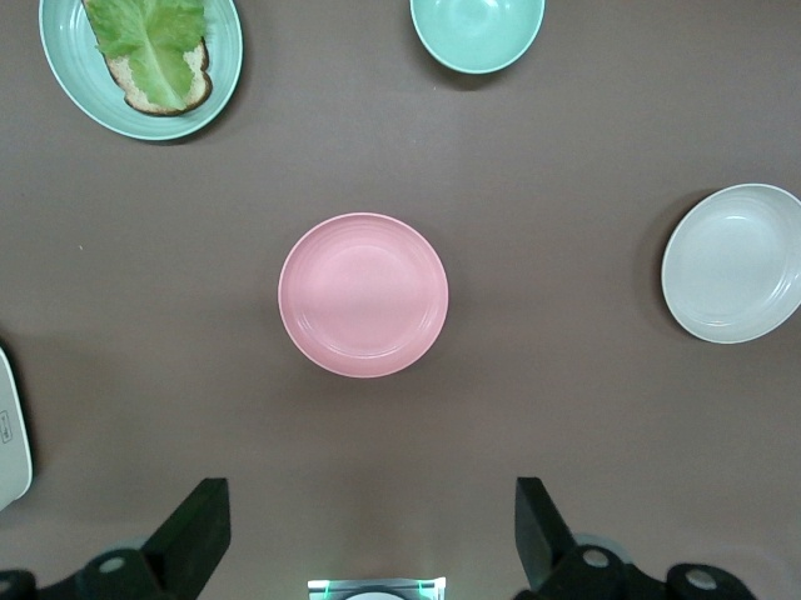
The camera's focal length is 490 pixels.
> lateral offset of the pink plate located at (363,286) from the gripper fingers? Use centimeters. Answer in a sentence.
The lateral shift required before the jaws line up with the pink plate is 4.0 centimetres left.
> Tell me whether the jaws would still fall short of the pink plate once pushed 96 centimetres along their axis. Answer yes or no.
No.
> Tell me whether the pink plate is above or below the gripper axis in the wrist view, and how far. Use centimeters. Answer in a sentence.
The vertical component of the pink plate's offset from the gripper axis, in the wrist image, is 4.7 centimetres up.
